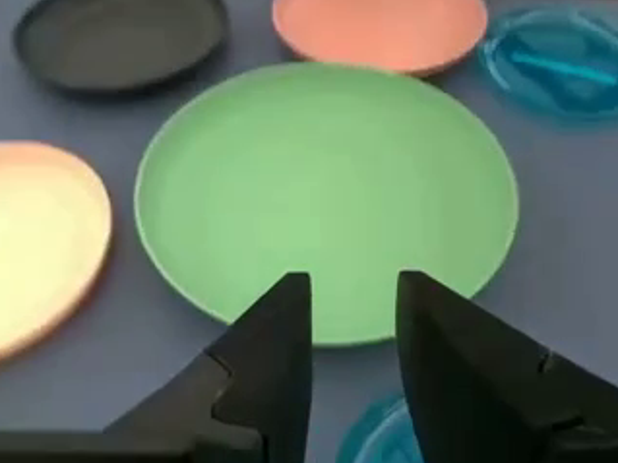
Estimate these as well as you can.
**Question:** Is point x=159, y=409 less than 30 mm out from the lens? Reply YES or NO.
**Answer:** NO

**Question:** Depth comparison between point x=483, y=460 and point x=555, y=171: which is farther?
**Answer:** Point x=555, y=171

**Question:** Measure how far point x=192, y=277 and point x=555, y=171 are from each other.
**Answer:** About 286 mm

